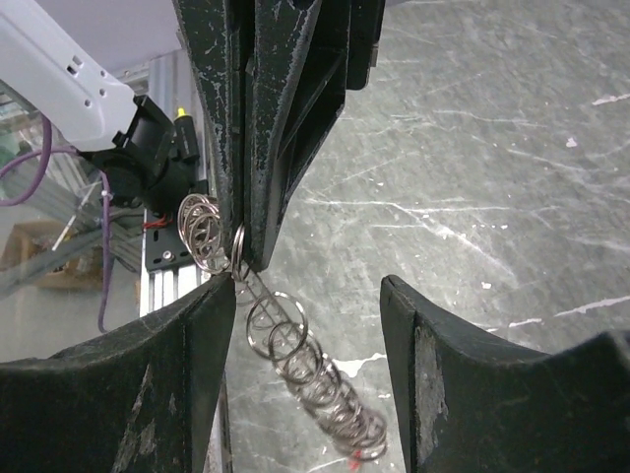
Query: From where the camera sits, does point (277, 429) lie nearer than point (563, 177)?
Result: Yep
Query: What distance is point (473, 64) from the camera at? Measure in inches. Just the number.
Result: 20.4
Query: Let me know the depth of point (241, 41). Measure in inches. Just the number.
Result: 4.0
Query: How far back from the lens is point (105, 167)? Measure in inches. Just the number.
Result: 14.9
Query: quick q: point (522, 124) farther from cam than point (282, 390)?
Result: Yep
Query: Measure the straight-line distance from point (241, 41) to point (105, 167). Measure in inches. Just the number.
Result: 13.3
